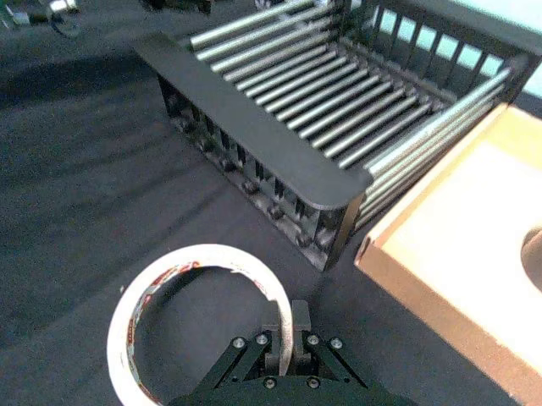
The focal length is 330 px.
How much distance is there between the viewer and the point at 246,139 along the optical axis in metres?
0.192

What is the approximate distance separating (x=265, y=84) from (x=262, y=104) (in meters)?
0.029

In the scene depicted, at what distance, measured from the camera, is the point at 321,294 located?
0.226 metres

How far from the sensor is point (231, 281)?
23.2 centimetres

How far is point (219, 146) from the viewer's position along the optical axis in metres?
0.287

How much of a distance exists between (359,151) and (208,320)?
7.31 inches

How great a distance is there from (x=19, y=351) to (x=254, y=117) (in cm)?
20.3

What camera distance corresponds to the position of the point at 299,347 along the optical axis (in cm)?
15.4

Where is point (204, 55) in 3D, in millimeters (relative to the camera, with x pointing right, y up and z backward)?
(-62, 137, -298)

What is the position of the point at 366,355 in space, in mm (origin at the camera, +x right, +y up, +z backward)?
(57, -91, -203)

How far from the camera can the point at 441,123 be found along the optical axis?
0.217m

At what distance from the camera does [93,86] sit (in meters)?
0.376

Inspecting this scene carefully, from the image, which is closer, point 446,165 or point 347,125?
point 446,165

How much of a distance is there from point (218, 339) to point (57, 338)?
0.101 metres

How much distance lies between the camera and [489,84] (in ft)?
0.793

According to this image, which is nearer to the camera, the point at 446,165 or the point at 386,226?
the point at 386,226
